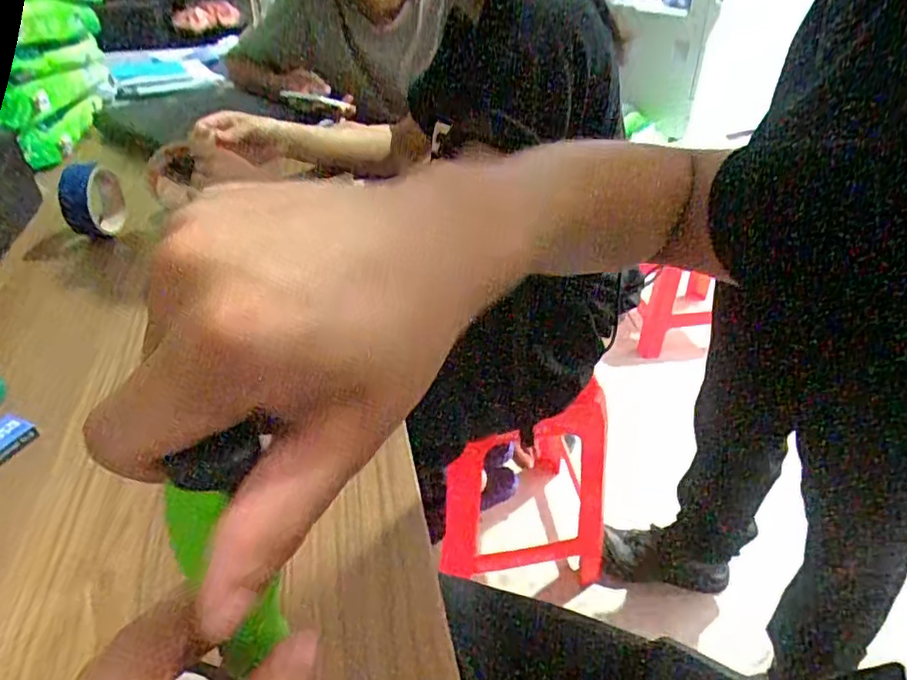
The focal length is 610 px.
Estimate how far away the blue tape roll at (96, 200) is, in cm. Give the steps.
Opposite edges: (93, 162), (93, 238)
Actual span: about 9.2 cm
Apparent span = 238 - 162 = 76 px
Distance from the camera = focal length * actual span / apparent span = 610 * 9.2 / 76 = 73.8 cm
